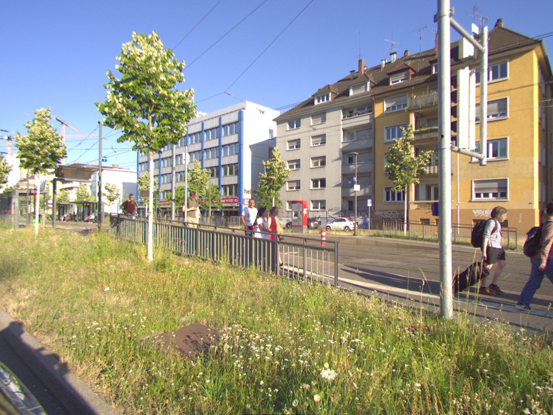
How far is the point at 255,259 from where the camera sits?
24.0 ft

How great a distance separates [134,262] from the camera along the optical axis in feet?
27.6

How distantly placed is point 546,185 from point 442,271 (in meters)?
33.2

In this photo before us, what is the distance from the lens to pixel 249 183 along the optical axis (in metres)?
55.9

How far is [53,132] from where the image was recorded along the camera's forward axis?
1515 centimetres

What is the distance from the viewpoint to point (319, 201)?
44.6 metres

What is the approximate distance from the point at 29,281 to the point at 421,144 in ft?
110

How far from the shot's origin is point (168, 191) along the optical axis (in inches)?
2756

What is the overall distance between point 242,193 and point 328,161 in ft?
55.2

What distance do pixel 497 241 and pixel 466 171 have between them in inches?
1101

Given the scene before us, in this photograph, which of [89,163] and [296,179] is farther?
[296,179]

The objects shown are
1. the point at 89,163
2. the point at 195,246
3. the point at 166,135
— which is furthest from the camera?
the point at 89,163

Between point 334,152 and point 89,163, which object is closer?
point 89,163

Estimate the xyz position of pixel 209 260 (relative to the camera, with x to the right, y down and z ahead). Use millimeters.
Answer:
(-1473, 1153, 7693)

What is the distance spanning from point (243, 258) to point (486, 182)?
95.5 ft

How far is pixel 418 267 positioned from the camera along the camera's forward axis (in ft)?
30.3

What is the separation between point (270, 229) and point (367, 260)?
12.8 feet

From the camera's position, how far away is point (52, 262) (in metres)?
8.97

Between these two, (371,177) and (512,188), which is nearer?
(512,188)

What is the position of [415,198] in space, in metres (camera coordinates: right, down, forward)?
(14.59, -0.94, 35.94)

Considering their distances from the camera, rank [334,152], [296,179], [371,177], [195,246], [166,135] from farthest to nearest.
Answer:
[296,179] → [334,152] → [371,177] → [195,246] → [166,135]

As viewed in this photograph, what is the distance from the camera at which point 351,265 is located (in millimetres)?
9530

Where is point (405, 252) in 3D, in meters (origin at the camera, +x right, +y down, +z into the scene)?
(4.95, 1.70, 13.20)
